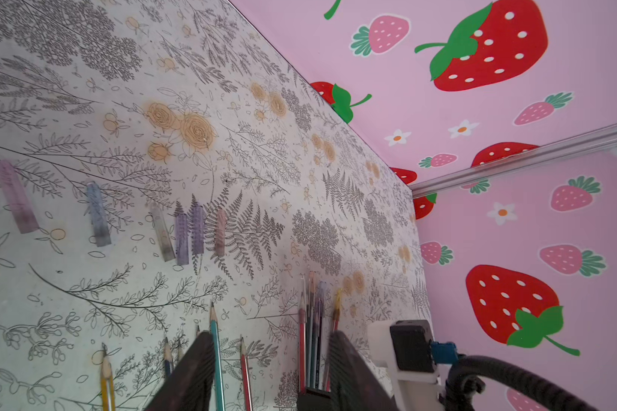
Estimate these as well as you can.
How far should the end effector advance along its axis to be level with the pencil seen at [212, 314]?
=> 109 mm
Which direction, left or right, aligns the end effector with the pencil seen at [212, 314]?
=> left
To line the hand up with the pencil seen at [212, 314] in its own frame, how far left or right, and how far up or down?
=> 61 mm to the left / 119 mm down
